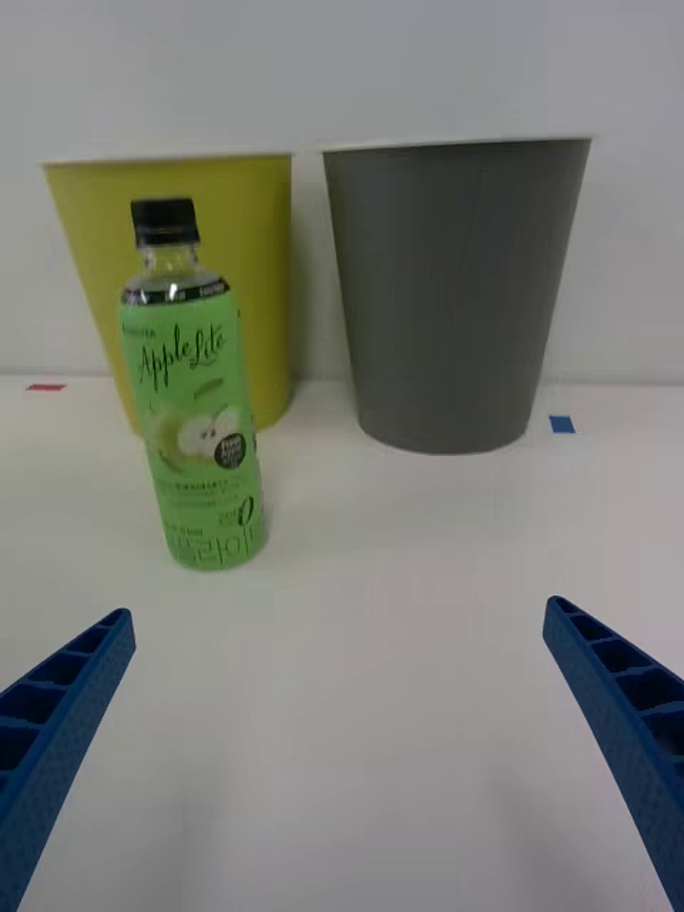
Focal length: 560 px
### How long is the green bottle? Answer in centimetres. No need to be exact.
20 centimetres

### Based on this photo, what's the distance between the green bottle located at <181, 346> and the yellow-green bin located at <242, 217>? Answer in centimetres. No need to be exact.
19 centimetres

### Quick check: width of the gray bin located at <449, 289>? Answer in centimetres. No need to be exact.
16 centimetres

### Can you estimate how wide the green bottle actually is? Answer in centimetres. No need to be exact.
6 centimetres

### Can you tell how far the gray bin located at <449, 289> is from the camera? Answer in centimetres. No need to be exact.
39 centimetres

